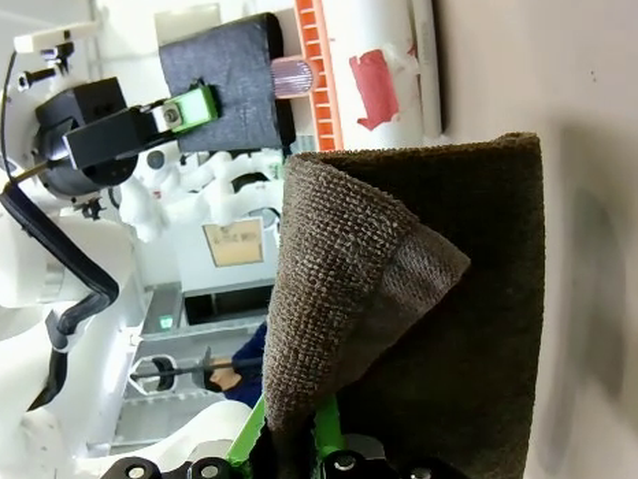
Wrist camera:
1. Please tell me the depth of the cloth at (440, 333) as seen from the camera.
about 13.3 centimeters
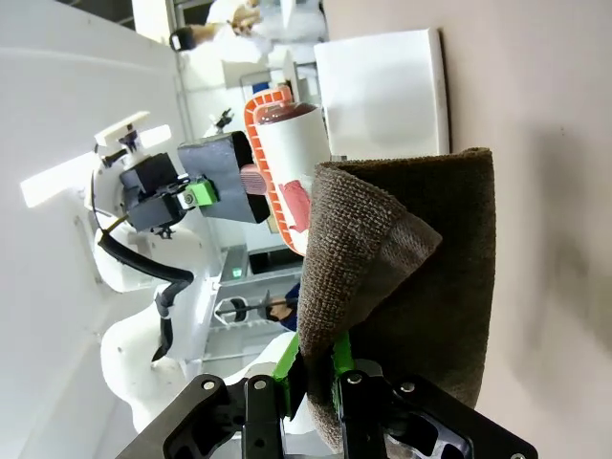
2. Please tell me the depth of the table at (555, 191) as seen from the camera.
about 14.9 centimeters
